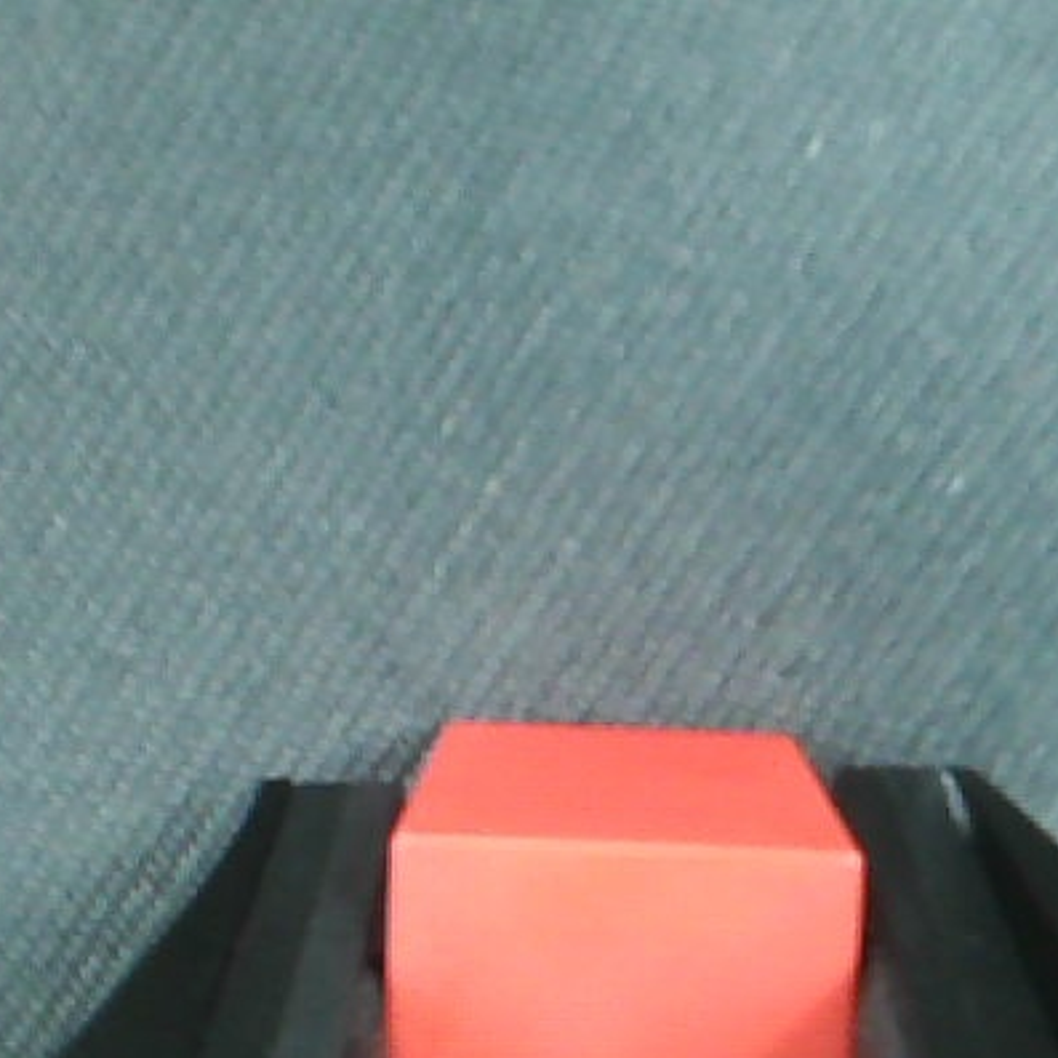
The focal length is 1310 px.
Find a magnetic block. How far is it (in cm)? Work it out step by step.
Location: (630, 904)
Endpoints: (387, 956), (856, 956)
Apparent size = 856 − 387 = 469 px
Actual size ≈ 3.4 cm
Distance = focal length × actual size / apparent size = 1310 × 3.4 / 469 = 9.5 cm
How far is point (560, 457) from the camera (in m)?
0.126
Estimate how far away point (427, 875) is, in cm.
9.6
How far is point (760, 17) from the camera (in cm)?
12.3
